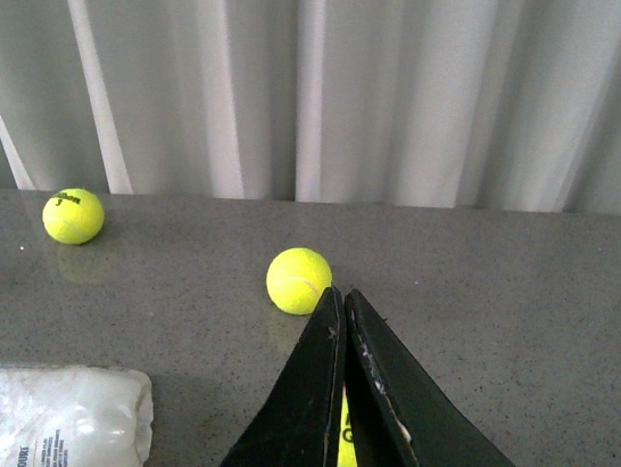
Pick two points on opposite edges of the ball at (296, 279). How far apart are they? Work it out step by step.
Physical size: about 6.8 cm
Endpoints: (278, 307), (316, 251)
Apparent size = sqrt((316 - 278)^2 + (307 - 251)^2) = 68 px
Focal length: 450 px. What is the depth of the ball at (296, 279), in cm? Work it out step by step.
Distance = focal length * physical size / apparent size = 450 * 6.8 / 68 = 45.0 cm
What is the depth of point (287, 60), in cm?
60.4
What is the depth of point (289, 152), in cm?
68.0
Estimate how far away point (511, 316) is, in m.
0.481
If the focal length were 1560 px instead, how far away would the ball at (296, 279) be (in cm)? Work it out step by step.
Distance = focal length * physical size / apparent size = 1560 * 6.8 / 68 = 156.0 cm
